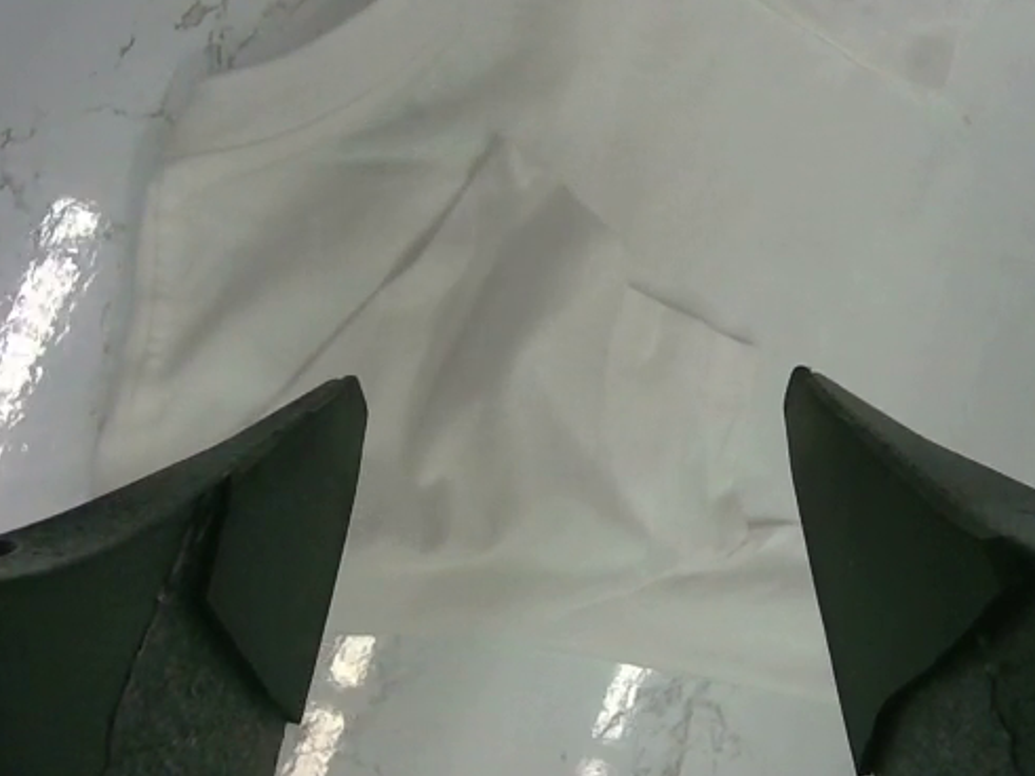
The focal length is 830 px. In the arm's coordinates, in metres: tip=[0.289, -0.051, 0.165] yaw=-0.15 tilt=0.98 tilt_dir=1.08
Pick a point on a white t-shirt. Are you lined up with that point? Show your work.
White t-shirt: at (802, 102)
Going straight down, the gripper lands at: (386, 357)
Gap right in the picture ≈ 0.172 m
Gap up in the picture ≈ 0.103 m
Picture right, in the arm's axes = (cos(yaw), sin(yaw)) = (cos(-0.15), sin(-0.15)) = (0.989, -0.149)
Picture up, in the arm's axes = (-sin(yaw), cos(yaw)) = (0.149, 0.989)
Move = gap right × picture right + gap up × picture up = 0.172 × (0.989, -0.149) + 0.103 × (0.149, 0.989) = (0.185, 0.076) m
Goal = tip + move = (0.289, -0.051) + (0.185, 0.076) = (0.474, 0.025) m
Length of the move = √(0.185² + 0.076²) = 0.200 m
Lined up (within 0.02 m)? 0.200 ≥ 0.02, so no
